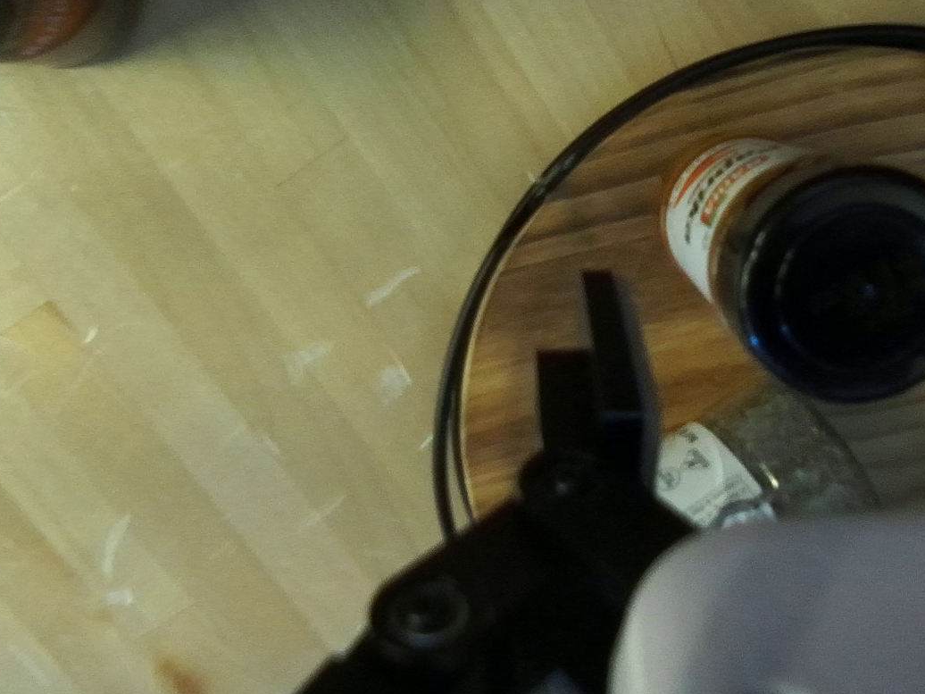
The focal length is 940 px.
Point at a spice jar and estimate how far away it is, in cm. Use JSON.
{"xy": [824, 249], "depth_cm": 16.5}
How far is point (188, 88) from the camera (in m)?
0.291
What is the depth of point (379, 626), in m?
0.093
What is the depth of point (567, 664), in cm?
10.7
